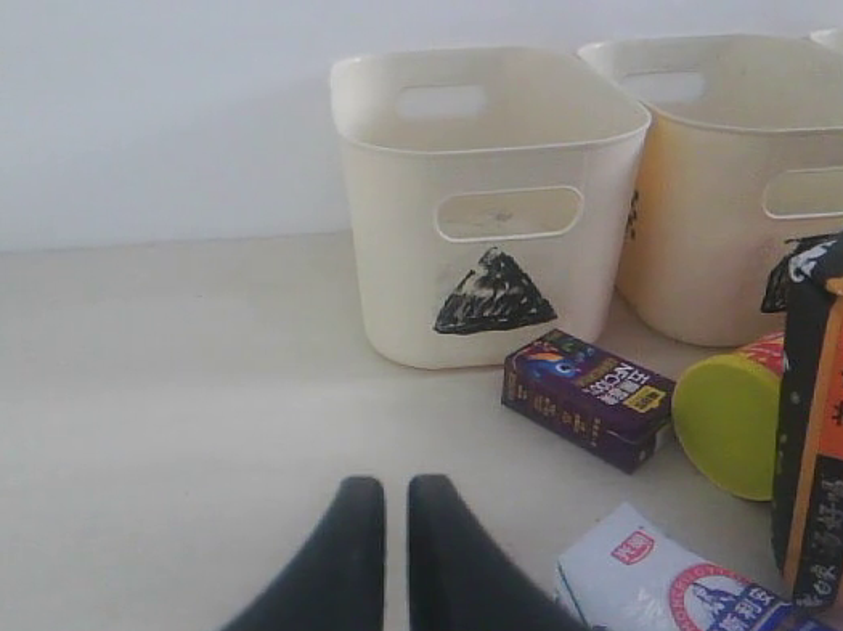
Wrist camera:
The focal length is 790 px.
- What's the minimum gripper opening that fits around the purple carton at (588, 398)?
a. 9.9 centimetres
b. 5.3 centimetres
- b
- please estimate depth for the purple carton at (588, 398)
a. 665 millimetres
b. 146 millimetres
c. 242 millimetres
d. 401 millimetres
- d
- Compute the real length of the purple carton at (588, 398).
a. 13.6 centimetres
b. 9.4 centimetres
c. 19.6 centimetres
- b
